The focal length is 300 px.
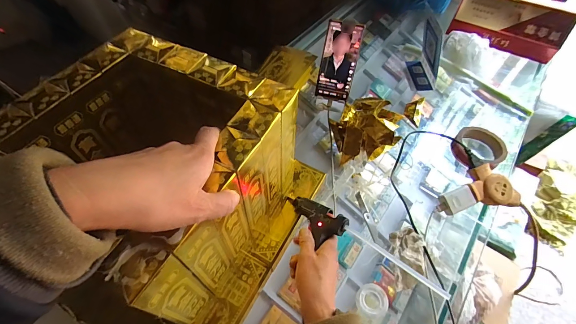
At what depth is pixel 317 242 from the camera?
1.431 ft

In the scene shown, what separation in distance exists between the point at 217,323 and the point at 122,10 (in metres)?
2.04

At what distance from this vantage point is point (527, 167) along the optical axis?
0.92 m

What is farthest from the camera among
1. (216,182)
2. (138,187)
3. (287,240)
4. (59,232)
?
(287,240)

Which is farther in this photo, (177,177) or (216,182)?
(216,182)

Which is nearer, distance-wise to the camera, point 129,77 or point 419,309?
point 129,77

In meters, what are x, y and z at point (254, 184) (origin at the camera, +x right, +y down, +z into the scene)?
(-0.038, 0.026, 0.335)

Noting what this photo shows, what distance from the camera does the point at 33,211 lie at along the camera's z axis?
145mm

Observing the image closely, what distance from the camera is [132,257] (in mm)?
226

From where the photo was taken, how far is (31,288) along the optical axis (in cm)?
15.9

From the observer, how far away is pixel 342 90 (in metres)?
0.65

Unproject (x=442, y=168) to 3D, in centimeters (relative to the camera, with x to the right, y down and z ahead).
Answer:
(43.9, 1.8, 83.9)

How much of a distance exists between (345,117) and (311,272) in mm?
365

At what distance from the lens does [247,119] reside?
0.31 metres

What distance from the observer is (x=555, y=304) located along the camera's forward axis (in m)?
1.18

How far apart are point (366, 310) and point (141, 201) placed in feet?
1.30

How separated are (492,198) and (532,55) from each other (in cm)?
53.7

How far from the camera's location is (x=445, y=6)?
90.3 centimetres

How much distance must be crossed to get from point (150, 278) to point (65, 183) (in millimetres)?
92

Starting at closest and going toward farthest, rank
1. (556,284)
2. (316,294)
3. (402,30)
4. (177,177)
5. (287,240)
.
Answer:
(177,177) → (316,294) → (287,240) → (402,30) → (556,284)

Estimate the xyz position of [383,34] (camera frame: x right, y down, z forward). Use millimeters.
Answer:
(302, -405, 936)

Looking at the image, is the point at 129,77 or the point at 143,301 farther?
the point at 129,77

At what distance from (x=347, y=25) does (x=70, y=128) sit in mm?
503
